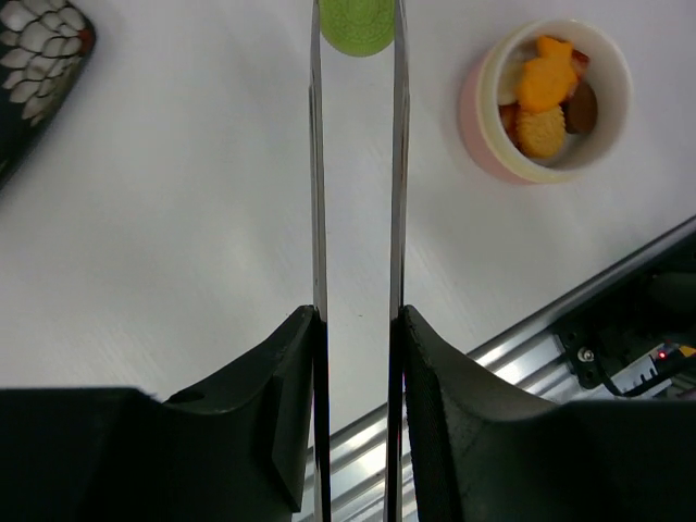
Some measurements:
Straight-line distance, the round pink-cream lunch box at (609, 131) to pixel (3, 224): 43.9 centimeters.
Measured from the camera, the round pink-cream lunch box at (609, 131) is 31.2 centimeters away.
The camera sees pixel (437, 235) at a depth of 34.4 centimeters.
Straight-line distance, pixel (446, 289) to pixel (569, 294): 11.4 centimeters.
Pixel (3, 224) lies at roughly 29.1 centimeters from the camera.
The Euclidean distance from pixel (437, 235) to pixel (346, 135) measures 10.7 centimeters.
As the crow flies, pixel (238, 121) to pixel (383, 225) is 13.3 centimeters.
